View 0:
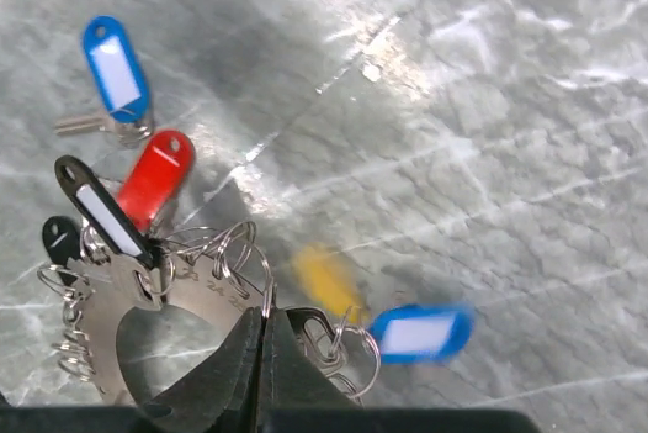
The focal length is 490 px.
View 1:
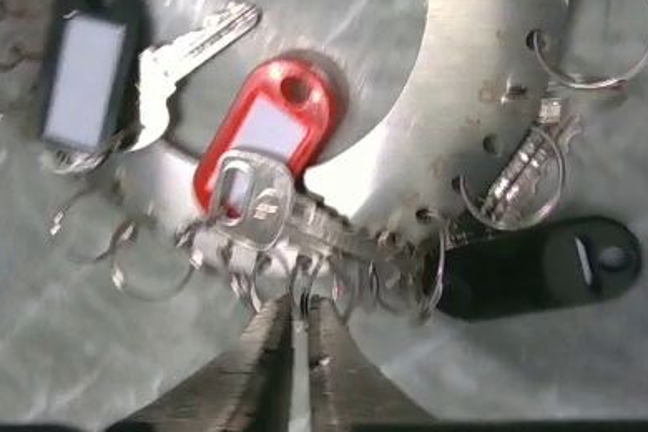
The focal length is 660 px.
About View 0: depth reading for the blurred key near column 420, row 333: 17.8 cm
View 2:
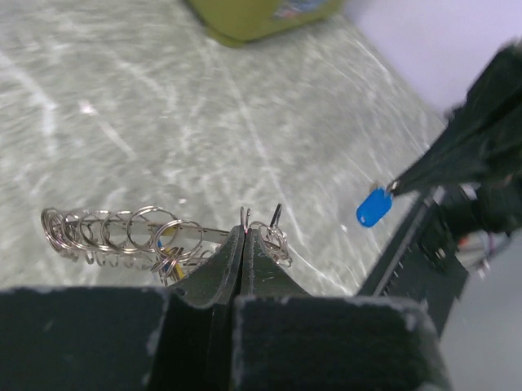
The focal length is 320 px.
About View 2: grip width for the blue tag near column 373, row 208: 2.1 cm
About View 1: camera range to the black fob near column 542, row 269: 14.6 cm
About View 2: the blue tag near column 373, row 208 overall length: 3.5 cm
